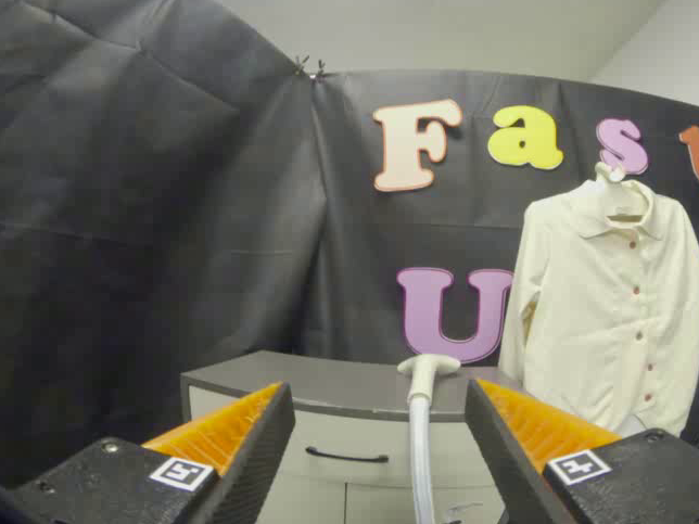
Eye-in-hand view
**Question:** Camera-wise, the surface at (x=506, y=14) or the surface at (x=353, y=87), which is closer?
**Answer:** the surface at (x=353, y=87)

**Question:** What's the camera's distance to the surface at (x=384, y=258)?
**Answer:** 0.948 m

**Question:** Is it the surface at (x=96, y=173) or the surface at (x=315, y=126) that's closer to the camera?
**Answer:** the surface at (x=96, y=173)

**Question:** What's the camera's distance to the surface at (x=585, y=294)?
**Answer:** 0.514 m

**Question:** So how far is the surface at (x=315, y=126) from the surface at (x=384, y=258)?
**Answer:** 0.515 m

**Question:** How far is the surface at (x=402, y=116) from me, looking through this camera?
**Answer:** 0.984 m

